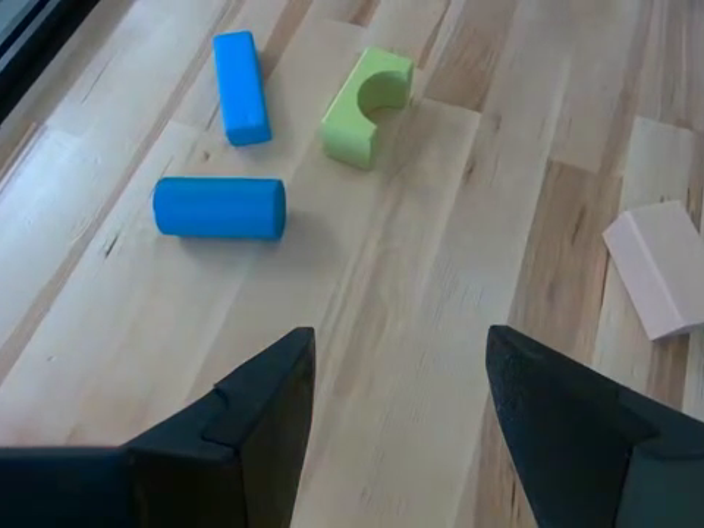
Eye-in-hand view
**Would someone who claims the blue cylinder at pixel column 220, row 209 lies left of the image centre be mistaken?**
No.

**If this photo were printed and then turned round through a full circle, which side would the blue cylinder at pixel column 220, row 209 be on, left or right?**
Left.

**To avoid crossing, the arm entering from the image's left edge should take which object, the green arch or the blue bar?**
The blue bar.

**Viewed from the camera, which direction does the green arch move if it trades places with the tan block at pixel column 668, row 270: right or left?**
Right.

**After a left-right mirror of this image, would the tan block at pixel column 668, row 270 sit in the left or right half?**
Left.

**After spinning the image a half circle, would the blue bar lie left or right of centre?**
Right.

